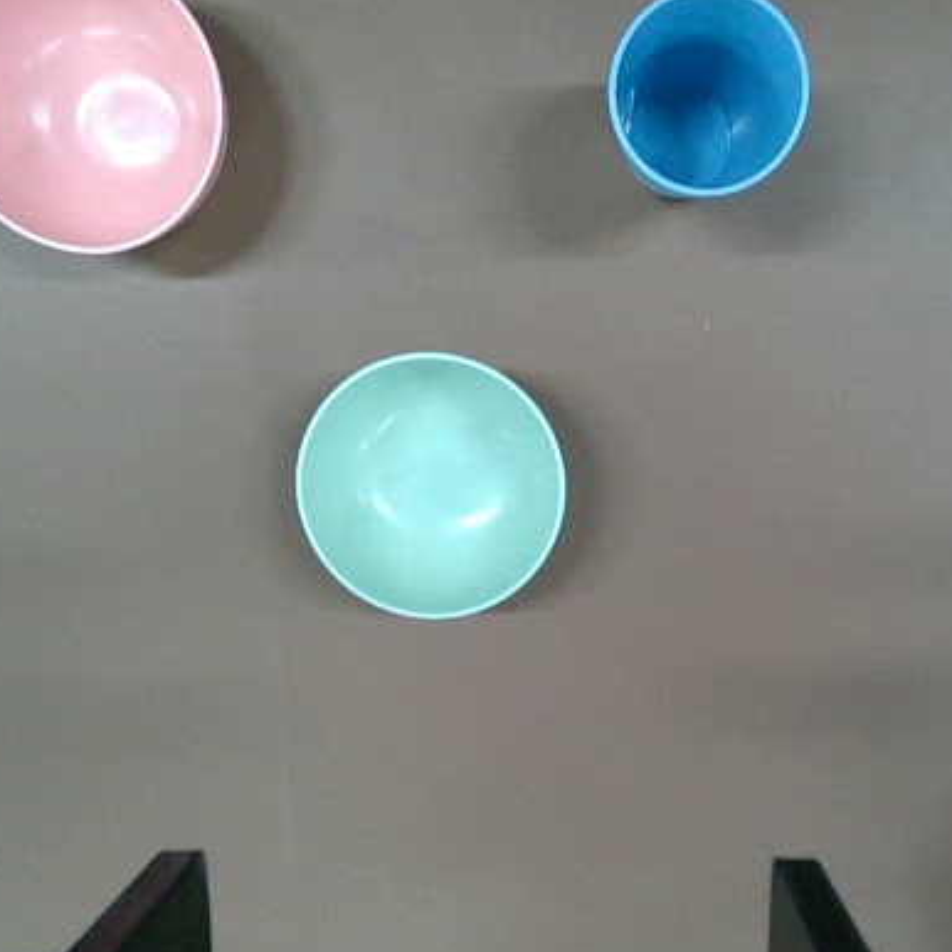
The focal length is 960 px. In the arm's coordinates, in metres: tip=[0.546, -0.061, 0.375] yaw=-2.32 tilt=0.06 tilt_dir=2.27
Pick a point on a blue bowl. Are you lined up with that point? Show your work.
Blue bowl: at (432, 472)
Going straight down, the gripper lands at: (538, 532)
Gap right in the image ≈ -0.059 m
Gap up in the image ≈ 0.028 m
Image right, in the arm's axes = (cos(yaw), sin(yaw)) = (cos(-2.32), sin(-2.32)) = (-0.681, -0.732)
Image up, in the arm's axes = (-sin(yaw), cos(yaw)) = (0.732, -0.681)
Move = gap right × image right + gap up × image up = -0.059 × (-0.681, -0.732) + 0.028 × (0.732, -0.681) = (0.061, 0.024) m
Goal = tip + move = (0.546, -0.061) + (0.061, 0.024) = (0.607, -0.037) m
Distance to move = √(0.061² + 0.024²) = 0.066 m
Lined up (within 0.02 m)? 0.066 ≥ 0.02, so no
